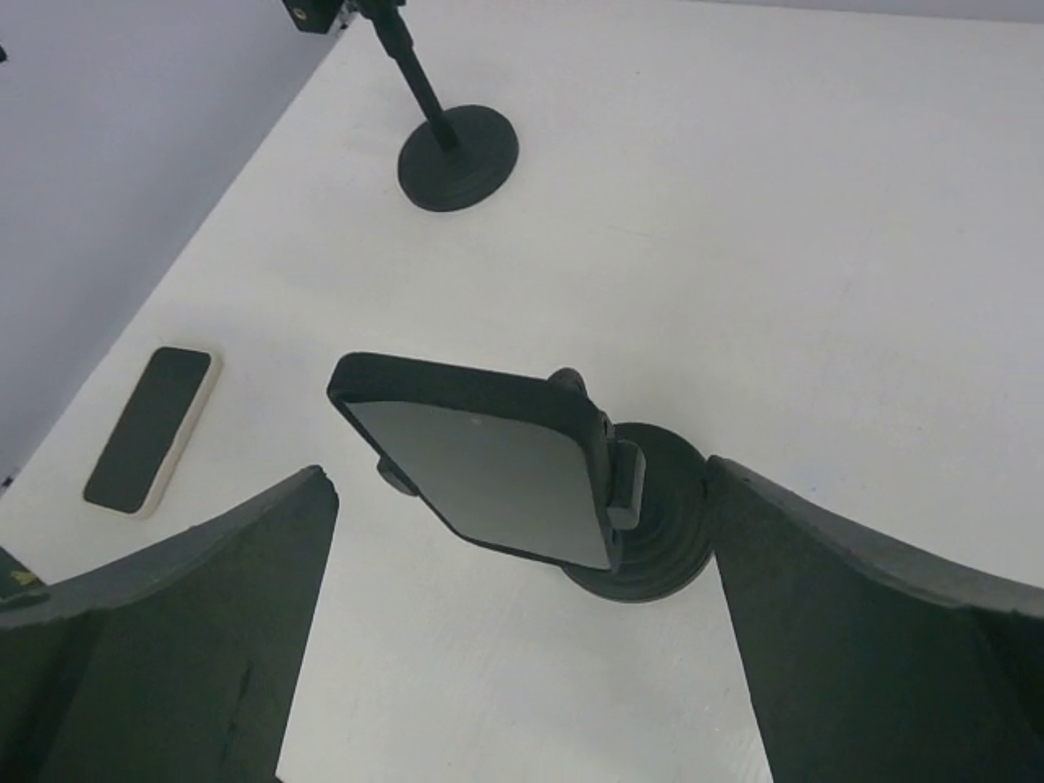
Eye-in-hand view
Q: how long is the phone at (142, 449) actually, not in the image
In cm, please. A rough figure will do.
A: roughly 15 cm
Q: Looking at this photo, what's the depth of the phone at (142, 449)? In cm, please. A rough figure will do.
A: roughly 52 cm
